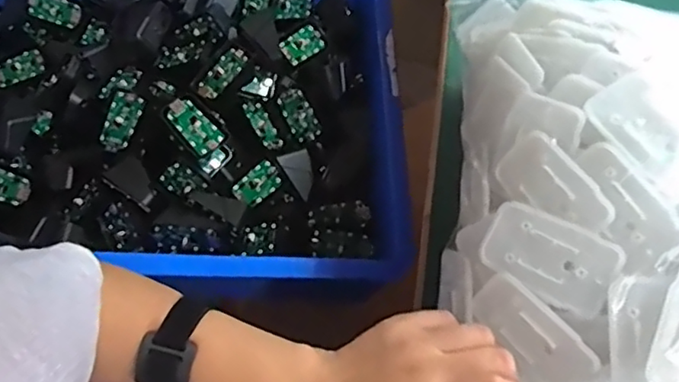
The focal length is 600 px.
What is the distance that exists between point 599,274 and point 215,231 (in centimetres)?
32.4

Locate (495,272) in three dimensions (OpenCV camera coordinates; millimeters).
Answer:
(90, 47, 374)

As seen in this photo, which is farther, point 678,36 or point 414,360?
point 678,36

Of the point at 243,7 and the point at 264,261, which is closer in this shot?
the point at 264,261

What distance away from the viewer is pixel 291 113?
2.152 feet

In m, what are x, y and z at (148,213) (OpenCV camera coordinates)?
(-0.190, 0.022, 0.570)

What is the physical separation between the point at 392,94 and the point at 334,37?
0.480 feet

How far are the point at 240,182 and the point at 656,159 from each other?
36.7 centimetres

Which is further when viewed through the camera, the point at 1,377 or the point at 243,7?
the point at 243,7

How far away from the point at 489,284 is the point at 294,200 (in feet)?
0.981

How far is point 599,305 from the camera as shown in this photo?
346 mm

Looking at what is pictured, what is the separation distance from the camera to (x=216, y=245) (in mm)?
553

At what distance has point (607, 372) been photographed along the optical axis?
34.4 cm

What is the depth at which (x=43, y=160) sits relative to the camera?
1.952ft

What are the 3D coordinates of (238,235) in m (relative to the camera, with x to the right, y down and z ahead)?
(-0.099, 0.043, 0.568)

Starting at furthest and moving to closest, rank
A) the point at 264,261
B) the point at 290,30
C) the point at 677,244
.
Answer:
the point at 290,30 > the point at 264,261 > the point at 677,244

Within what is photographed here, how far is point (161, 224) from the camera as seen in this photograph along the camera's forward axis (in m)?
0.536

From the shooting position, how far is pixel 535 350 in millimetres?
363

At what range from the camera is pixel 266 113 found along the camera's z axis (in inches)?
25.63

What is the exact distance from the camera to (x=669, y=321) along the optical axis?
0.329 metres

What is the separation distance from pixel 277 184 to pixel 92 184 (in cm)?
19.0

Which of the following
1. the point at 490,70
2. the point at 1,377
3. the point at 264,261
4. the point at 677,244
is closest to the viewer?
the point at 1,377

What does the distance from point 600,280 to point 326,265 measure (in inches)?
10.17
